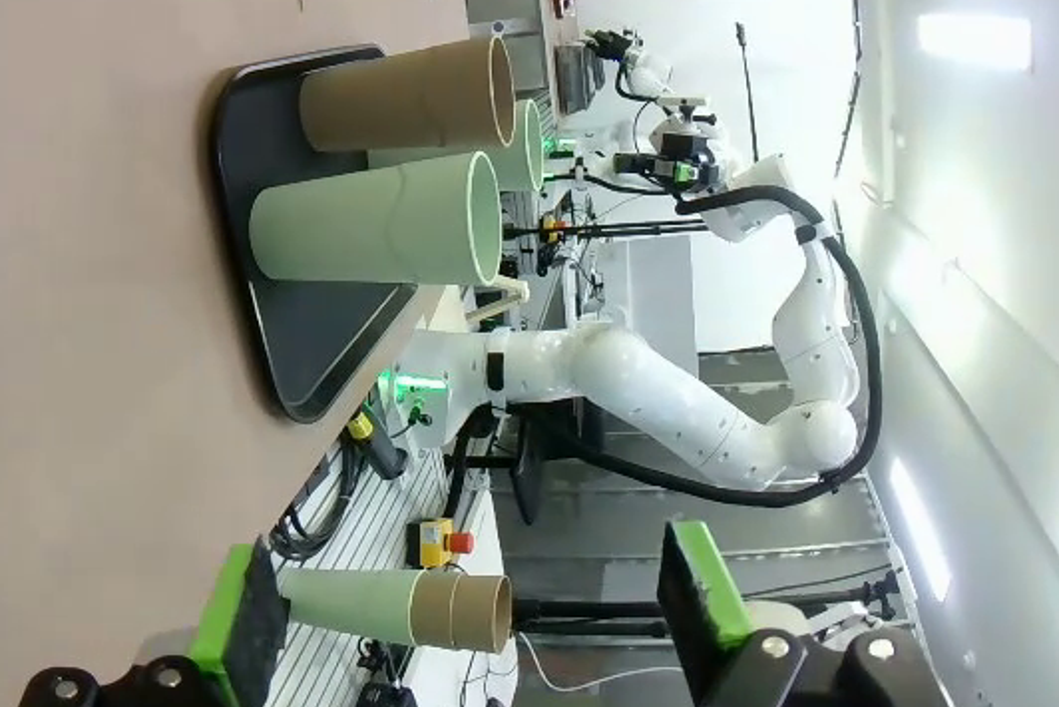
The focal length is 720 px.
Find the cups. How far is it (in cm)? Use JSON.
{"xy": [375, 220], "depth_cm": 42.8}
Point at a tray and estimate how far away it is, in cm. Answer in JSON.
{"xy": [279, 349], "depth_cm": 52.0}
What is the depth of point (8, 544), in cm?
25.8
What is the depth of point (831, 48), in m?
2.97
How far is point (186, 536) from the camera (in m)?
0.38
